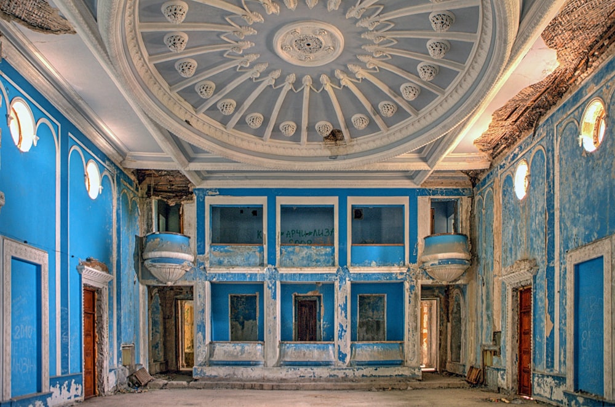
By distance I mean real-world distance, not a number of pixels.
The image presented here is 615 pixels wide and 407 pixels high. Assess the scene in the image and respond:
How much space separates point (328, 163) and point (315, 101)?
2200 mm

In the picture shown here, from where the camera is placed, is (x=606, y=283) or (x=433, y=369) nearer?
(x=606, y=283)

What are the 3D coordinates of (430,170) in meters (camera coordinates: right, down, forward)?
(3.06, -0.81, 15.08)

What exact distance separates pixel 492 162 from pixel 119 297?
965 cm

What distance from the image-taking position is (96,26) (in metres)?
8.29

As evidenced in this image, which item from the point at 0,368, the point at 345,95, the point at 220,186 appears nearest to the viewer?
the point at 0,368

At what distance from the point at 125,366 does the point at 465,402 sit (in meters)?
8.09

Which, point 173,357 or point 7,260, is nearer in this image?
point 7,260

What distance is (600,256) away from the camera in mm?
8812

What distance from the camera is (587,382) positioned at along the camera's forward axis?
9234 mm

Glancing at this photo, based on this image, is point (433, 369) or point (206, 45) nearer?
point (206, 45)

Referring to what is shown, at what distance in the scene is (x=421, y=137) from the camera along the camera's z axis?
12.6 meters

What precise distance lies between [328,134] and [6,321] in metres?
7.85

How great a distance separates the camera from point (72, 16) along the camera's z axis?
305 inches

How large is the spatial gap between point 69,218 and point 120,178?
12.8 feet

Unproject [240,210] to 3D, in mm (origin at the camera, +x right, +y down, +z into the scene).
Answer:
(-1994, 202, 18062)

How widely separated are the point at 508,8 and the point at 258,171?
30.9ft

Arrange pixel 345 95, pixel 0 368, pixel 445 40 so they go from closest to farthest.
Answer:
1. pixel 0 368
2. pixel 445 40
3. pixel 345 95

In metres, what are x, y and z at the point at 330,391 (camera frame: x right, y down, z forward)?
(0.57, 4.63, 14.87)

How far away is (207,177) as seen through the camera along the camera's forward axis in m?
16.8

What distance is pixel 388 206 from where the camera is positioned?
56.1 feet

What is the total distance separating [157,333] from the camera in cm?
1922

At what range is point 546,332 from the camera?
36.0 feet
